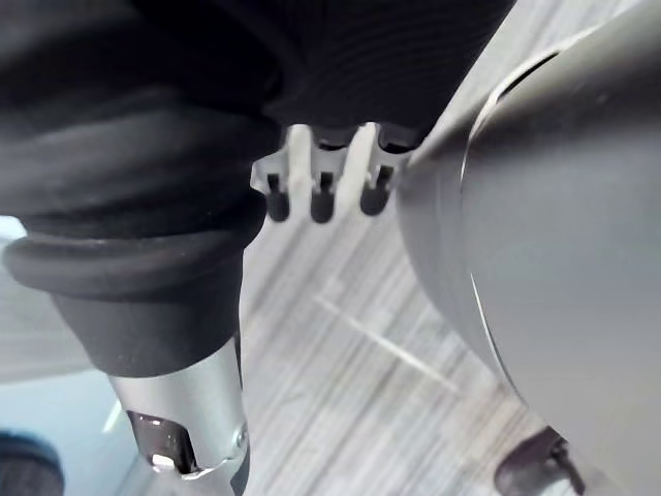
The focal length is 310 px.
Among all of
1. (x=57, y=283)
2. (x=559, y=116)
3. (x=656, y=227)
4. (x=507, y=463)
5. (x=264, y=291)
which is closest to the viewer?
(x=57, y=283)

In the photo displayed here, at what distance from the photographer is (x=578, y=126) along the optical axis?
9.7cm

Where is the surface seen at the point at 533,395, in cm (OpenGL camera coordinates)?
(10.5, -6.7, -15.4)

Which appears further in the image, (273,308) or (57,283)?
(273,308)

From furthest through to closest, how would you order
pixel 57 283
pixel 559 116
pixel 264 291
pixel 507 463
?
pixel 264 291 > pixel 507 463 > pixel 559 116 > pixel 57 283

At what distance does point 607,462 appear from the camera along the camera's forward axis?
13.0 centimetres

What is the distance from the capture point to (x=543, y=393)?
5.76 inches

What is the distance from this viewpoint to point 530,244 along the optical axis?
124 millimetres

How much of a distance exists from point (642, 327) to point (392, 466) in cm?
60.3

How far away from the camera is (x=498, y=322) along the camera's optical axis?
158mm

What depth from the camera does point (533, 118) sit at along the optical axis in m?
0.115

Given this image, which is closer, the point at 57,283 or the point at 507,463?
the point at 57,283

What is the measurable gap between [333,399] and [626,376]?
1.881 feet

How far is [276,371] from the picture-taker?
2.172 feet

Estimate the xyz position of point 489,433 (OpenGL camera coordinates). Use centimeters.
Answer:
(28.7, -29.6, -53.4)

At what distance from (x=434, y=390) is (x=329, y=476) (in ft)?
0.882

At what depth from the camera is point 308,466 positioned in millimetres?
623

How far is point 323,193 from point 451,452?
1.874 ft

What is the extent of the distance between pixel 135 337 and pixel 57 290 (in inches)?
0.67

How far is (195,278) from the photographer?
0.205 ft

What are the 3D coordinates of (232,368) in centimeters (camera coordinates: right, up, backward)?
(-2.5, -3.0, -8.8)

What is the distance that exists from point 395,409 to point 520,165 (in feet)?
1.849

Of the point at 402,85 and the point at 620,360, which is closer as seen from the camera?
the point at 402,85
